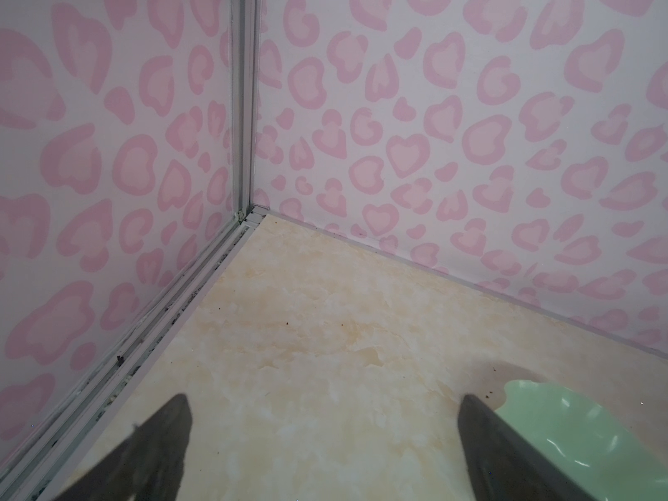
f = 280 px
How far is point column 134, row 325 from me, looking through this camera? Use mm. 409
In three-dimensional space, how far apart are point column 134, row 325 and point column 42, row 349? Use mm. 124
Estimate the camera's range to point column 619, row 217. Use mm. 472
Which is closer: point column 42, row 349, point column 537, row 199? point column 42, row 349
Say the depth of point column 307, row 125. Use mm. 508
Give me the range from the camera to point column 234, row 234. Use mm. 553
What distance separates point column 206, row 280 from the camera? Use mm. 460
how far is it point column 537, row 199 to point column 619, row 217
Use mm. 124
